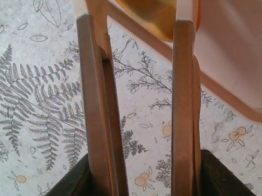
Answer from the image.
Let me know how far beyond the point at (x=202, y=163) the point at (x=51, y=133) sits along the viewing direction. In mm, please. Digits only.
138
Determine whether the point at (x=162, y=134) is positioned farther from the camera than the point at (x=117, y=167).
yes
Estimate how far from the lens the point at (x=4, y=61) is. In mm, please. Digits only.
186
